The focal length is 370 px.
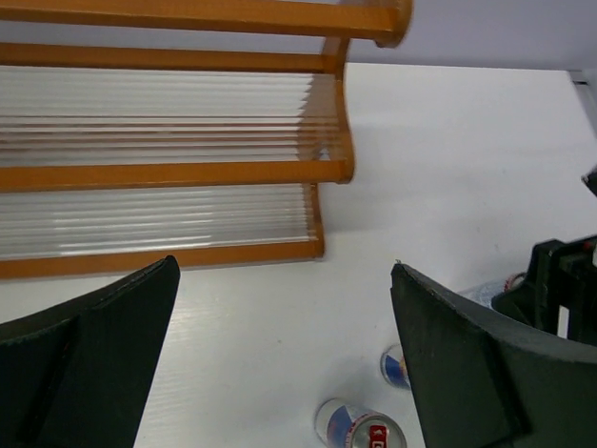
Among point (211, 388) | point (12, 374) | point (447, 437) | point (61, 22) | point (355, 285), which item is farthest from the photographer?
point (355, 285)

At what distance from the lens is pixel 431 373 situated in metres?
0.104

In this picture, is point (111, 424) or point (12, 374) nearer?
point (12, 374)

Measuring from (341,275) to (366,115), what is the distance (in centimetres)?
25.7

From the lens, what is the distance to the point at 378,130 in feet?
1.880

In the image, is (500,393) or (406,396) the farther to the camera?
(406,396)

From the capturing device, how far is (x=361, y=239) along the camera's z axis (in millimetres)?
508

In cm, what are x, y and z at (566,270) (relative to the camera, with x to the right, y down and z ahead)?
(19.6, 3.4, 26.9)

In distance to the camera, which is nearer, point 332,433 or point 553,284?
point 553,284

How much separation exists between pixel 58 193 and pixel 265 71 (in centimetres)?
29.5

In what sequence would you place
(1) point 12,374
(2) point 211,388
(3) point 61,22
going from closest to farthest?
(1) point 12,374 → (3) point 61,22 → (2) point 211,388

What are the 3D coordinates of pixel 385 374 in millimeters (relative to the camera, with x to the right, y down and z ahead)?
(104, 181, 446)

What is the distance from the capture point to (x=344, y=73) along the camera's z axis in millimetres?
360

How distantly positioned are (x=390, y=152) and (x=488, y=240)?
19.5 cm

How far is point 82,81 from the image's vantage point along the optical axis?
0.490 m

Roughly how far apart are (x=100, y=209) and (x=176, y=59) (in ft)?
0.695

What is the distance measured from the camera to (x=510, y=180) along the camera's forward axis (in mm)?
588

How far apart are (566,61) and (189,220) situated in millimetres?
735

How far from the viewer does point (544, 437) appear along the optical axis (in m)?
0.061

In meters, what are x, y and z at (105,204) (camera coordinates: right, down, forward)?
(-0.239, -0.024, 0.459)

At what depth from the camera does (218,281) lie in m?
0.456

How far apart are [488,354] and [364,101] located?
0.560m

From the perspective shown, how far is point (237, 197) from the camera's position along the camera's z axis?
0.492m
